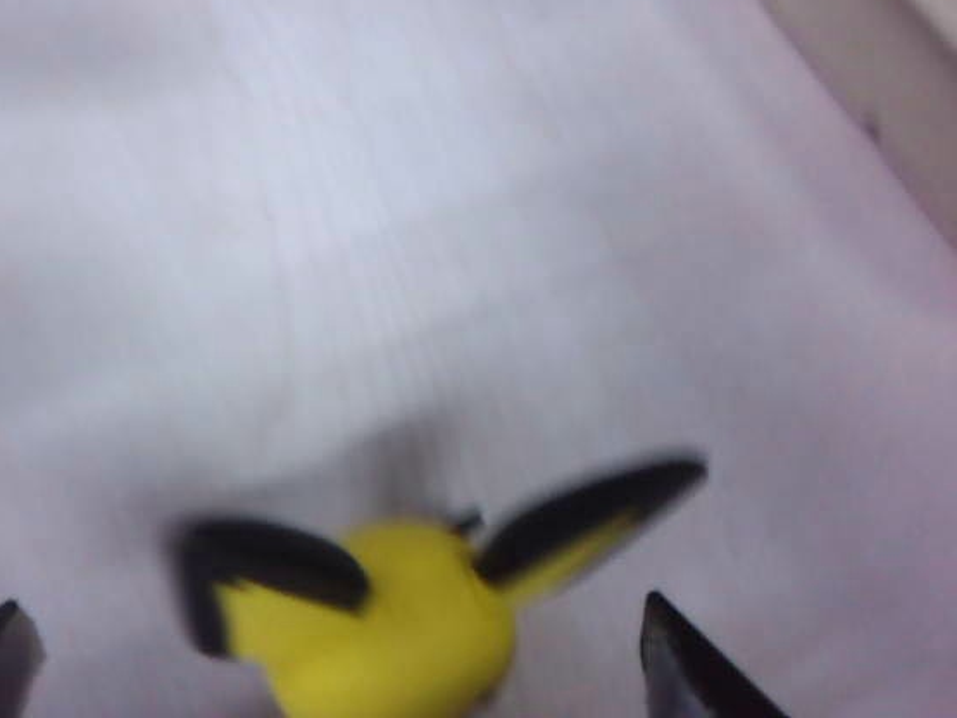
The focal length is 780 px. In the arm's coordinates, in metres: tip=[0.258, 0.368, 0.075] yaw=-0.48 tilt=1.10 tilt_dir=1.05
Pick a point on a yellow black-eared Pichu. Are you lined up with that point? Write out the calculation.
Yellow black-eared Pichu: pixel (392, 622)
Going straight down, the gripper lands at: (341, 606)
Gap right in the picture: about 0.006 m
Gap up in the picture: about -0.001 m
Picture right, in the arm's axes = (cos(yaw), sin(yaw)) = (cos(-0.48), sin(-0.48)) = (0.887, -0.462)
Picture up, in the arm's axes = (-sin(yaw), cos(yaw)) = (0.462, 0.887)
Move = gap right * picture right + gap up * picture up = 0.006 * (0.887, -0.462) + (-0.001) * (0.462, 0.887) = (0.005, -0.004) m
New position = tip + move = (0.258, 0.368) + (0.005, -0.004) = (0.263, 0.364) m
Distance to move = sqrt(0.005^2 + (-0.004)^2) = 0.006 m
Lined up (within 0.02 m)? 0.006 < 0.02, so yes
